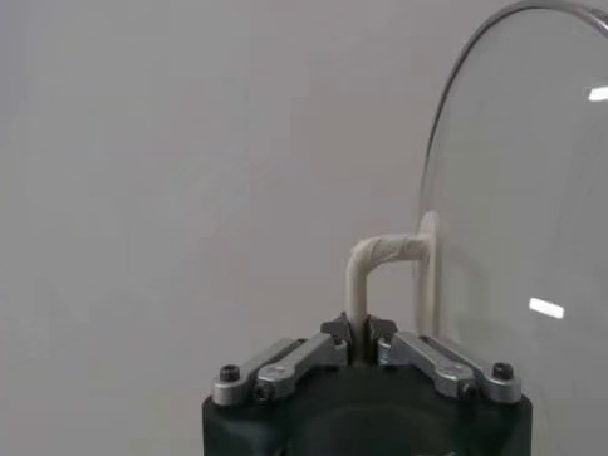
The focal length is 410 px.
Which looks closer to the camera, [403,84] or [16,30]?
[403,84]

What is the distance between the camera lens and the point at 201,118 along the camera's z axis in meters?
0.579

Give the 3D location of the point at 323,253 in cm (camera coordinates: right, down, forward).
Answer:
(2.7, 3.4, 55.6)

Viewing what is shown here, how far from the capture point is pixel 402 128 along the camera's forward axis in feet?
1.672

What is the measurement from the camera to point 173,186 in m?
0.597

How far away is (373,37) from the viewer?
19.97 inches

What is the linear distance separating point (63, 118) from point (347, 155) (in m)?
0.428

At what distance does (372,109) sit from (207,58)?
0.774ft

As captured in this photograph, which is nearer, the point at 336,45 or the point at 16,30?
the point at 336,45

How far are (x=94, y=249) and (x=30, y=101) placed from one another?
24.4 cm

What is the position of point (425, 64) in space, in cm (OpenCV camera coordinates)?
(14.8, -19.8, 49.3)

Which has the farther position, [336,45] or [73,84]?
[73,84]

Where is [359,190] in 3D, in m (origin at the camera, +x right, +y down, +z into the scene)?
(0.073, -0.049, 0.534)

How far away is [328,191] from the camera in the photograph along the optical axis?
0.545 m

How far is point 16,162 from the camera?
65.6cm

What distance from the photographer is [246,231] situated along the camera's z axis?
580 mm

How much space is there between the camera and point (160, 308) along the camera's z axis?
62.2cm

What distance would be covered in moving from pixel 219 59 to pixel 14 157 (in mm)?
361

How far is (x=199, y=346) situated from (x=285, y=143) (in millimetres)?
318

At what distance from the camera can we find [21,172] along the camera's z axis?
655mm
